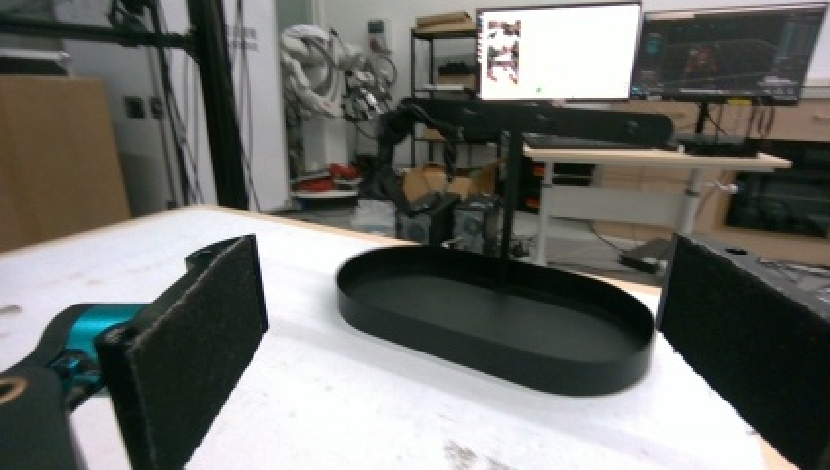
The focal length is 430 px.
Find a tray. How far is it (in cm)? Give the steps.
Location: (531, 324)
Edges: (337, 274), (649, 356)
Span in pixels = sqrt((649 - 337)^2 + (356 - 274)^2) = 323 px
True span: about 28.4 cm
Distance from the camera = focal length * true span / span in pixels = 430 * 28.4 / 323 = 37.8 cm
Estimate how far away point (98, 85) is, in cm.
177.8
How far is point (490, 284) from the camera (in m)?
0.464
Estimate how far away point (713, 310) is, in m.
0.078
